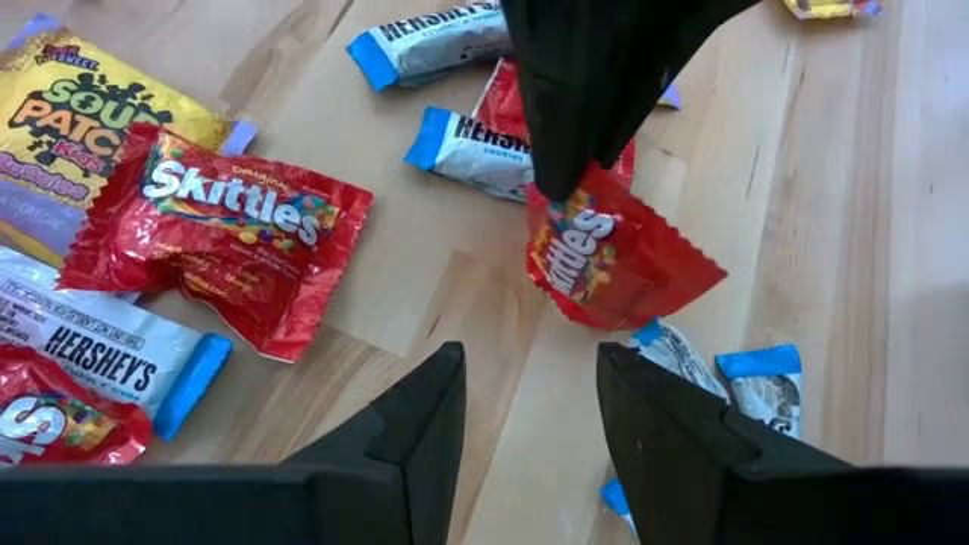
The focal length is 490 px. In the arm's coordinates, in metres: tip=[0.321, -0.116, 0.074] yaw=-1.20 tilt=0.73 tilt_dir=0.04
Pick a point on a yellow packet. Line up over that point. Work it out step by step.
Yellow packet: at (76, 121)
Going straight down, the gripper lands at: (458, 396)
Offset right in the picture ≈ -0.133 m
Offset up in the picture ≈ 0.082 m
Picture right, in the arm's axes = (cos(yaw), sin(yaw)) = (cos(-1.20), sin(-1.20)) = (0.362, -0.932)
Picture up, in the arm's axes = (-sin(yaw), cos(yaw)) = (0.932, 0.362)
Move = offset right * picture right + offset up * picture up = -0.133 * (0.362, -0.932) + 0.082 * (0.932, 0.362) = (0.028, 0.154) m
Goal = tip + move = (0.321, -0.116) + (0.028, 0.154) = (0.349, 0.038) m
Length of the move = sqrt(0.028^2 + 0.154^2) = 0.157 m
Already lined up (within 0.02 m)? 0.157 >= 0.02, so no
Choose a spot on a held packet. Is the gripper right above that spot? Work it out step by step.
Held packet: at (613, 258)
Going straight down, the gripper lands at: (458, 396)
Offset right in the picture ≈ 0.033 m
Offset up in the picture ≈ 0.034 m
Picture right, in the arm's axes = (cos(yaw), sin(yaw)) = (cos(-1.20), sin(-1.20)) = (0.362, -0.932)
Picture up, in the arm's axes = (-sin(yaw), cos(yaw)) = (0.932, 0.362)
Move = offset right * picture right + offset up * picture up = 0.033 * (0.362, -0.932) + 0.034 * (0.932, 0.362) = (0.044, -0.018) m
Goal = tip + move = (0.321, -0.116) + (0.044, -0.018) = (0.365, -0.134) m
Length of the move = sqrt(0.044^2 + (-0.018)^2) = 0.048 m
Lined up (within 0.02 m)? 0.048 >= 0.02, so no
